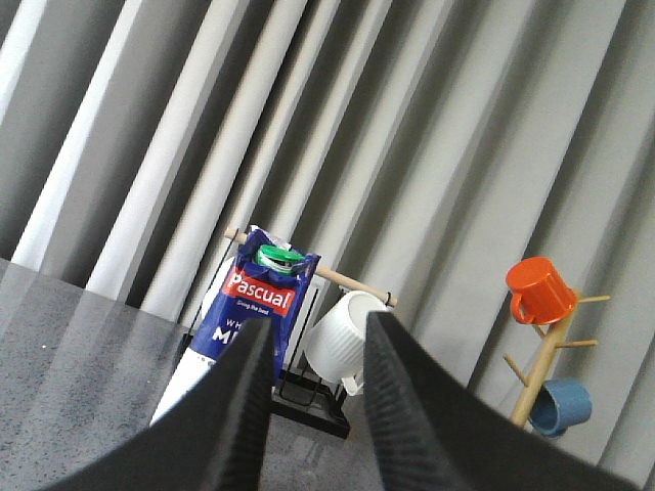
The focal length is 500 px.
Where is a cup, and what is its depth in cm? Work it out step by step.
Position in the image: (335, 342)
Endpoints: (330, 380), (355, 291)
Apparent size = √((355 - 330)² + (380 - 291)²) = 92 px
Real size ≈ 11.9 cm
Depth = focal length · real size / apparent size = 500 · 11.9 / 92 = 64.7 cm
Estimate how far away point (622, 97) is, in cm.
87.0
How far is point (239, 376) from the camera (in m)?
0.09
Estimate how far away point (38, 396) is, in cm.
42.2
